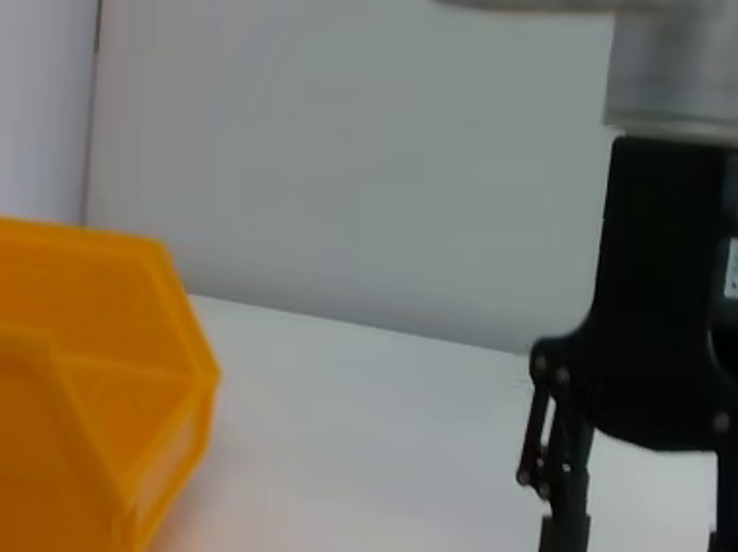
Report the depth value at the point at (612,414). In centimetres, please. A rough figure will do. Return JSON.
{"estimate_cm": 44}
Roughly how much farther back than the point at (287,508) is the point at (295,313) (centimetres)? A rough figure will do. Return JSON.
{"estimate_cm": 28}
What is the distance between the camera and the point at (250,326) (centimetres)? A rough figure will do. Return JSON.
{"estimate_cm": 81}
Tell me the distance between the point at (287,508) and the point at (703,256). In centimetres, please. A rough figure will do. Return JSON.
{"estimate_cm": 26}
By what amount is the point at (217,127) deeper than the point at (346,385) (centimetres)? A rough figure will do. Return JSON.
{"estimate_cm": 14}
